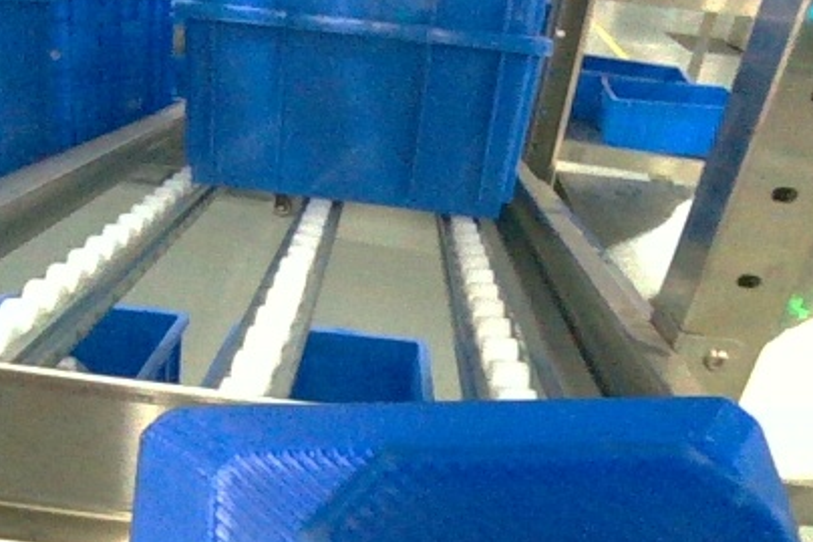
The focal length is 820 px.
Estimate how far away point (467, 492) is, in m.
0.067
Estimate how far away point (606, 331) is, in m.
0.511
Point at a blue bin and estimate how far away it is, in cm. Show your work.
Location: (367, 51)
Opposite edges: (187, 24), (550, 48)
Size in the image = sqrt((550 - 187)^2 + (48 - 24)^2) = 364 px
Actual size ≈ 33.2 cm
Distance from the camera = focal length * actual size / size in the image = 820 * 33.2 / 364 = 74.8 cm
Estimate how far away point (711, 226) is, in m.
0.434
